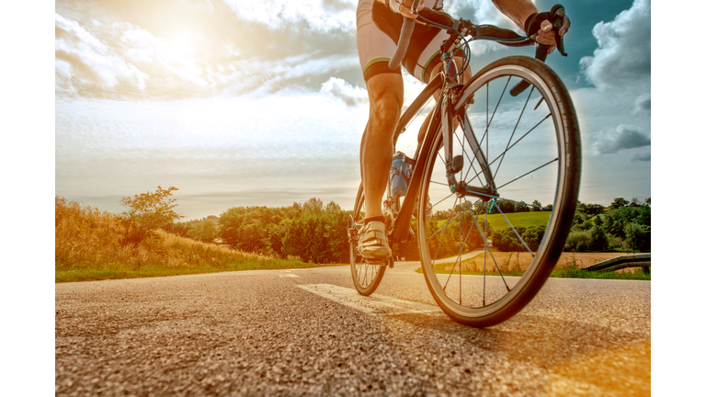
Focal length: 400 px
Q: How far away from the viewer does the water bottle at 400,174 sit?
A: Approx. 152.0 cm.
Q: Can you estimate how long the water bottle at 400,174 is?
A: Approx. 17.1 cm.
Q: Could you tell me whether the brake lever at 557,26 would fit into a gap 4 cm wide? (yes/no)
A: Yes.
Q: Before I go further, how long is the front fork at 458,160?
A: Approx. 35.2 cm.
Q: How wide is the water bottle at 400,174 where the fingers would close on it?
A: Approx. 7.5 cm.
